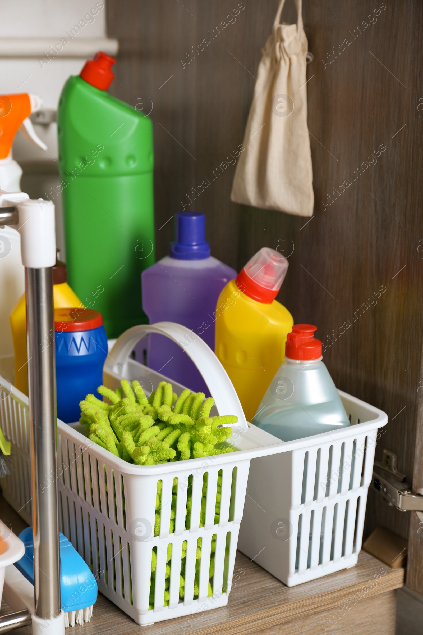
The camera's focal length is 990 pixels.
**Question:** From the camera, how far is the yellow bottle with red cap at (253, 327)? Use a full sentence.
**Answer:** In camera coordinates, the yellow bottle with red cap at (253, 327) has a depth of 0.884 meters.

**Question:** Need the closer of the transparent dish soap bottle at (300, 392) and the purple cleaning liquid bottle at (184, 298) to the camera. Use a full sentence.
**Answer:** In this photo, of the transparent dish soap bottle at (300, 392) and the purple cleaning liquid bottle at (184, 298), the one closer to the camera is the transparent dish soap bottle.

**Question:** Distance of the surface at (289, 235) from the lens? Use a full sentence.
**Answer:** Seen from the camera, the surface at (289, 235) lies at a depth of 0.998 meters.

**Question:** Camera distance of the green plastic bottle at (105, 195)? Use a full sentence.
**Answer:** In this image, the depth of the green plastic bottle at (105, 195) is roughly 1.041 meters.

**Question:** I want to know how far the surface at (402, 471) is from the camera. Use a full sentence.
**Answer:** The range from the camera to the surface at (402, 471) is 0.870 meters.

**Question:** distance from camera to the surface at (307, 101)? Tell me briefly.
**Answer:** The surface at (307, 101) sits 0.944 meters from the camera.

